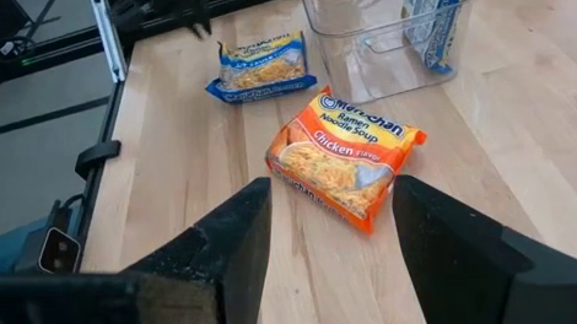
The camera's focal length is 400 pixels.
- distance from fingertips to the orange packet?
A. 0.562 m
B. 1.158 m
C. 0.272 m
- C.
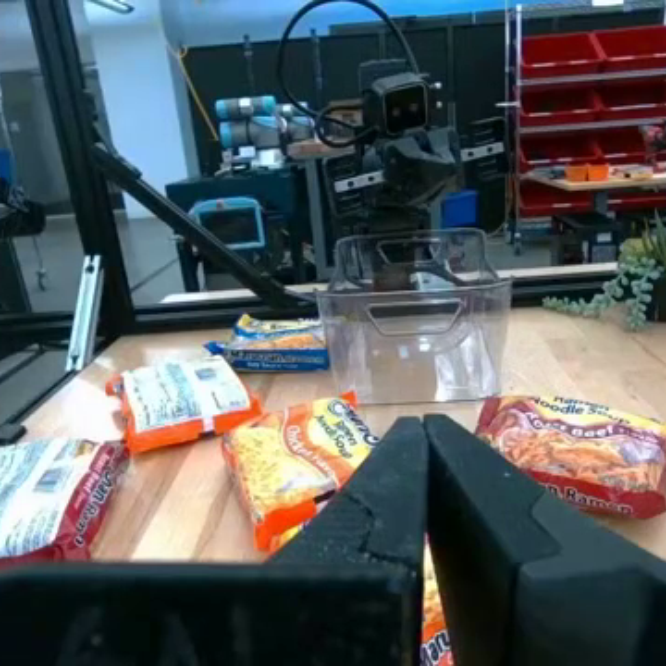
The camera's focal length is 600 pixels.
- distance from fingertips to the red packet?
A. 0.291 m
B. 0.170 m
C. 0.497 m
- A.
